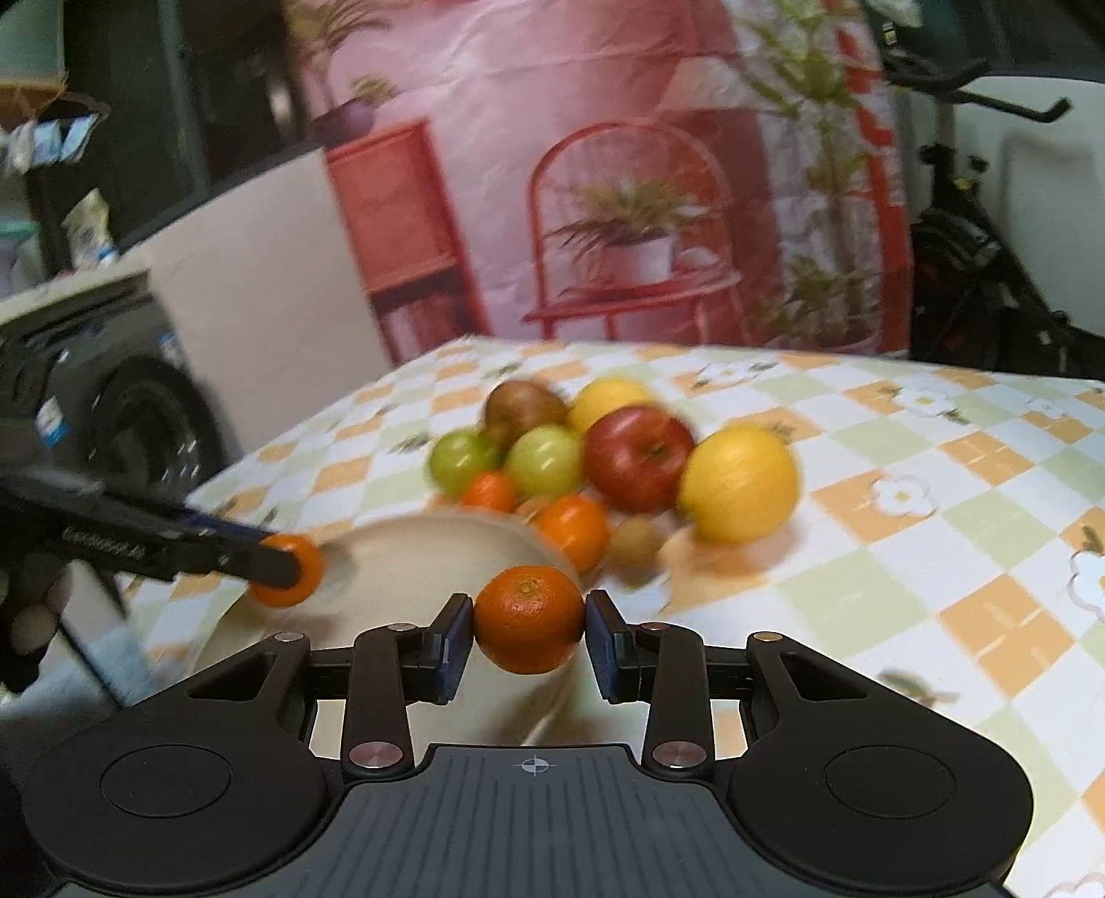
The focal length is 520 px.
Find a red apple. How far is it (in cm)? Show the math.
Position in the image: (639, 447)
Edge pixels: (617, 508), (651, 405)
Apparent span = √((651 − 617)² + (508 − 405)²) = 108 px
Real span ≈ 5.7 cm
Distance = focal length × real span / apparent span = 520 × 5.7 / 108 = 27.4 cm
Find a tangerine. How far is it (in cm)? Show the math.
Position in the image: (527, 622)
Edge pixels: (528, 566), (528, 673)
Apparent span = 673 − 566 = 107 px
Real span ≈ 3.0 cm
Distance = focal length × real span / apparent span = 520 × 3.0 / 107 = 14.6 cm
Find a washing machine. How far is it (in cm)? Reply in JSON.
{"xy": [97, 391], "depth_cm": 80.9}
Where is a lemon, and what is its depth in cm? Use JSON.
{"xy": [742, 481], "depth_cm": 21.5}
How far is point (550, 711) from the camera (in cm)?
15.4
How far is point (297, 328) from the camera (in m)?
1.22
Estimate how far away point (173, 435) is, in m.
1.13
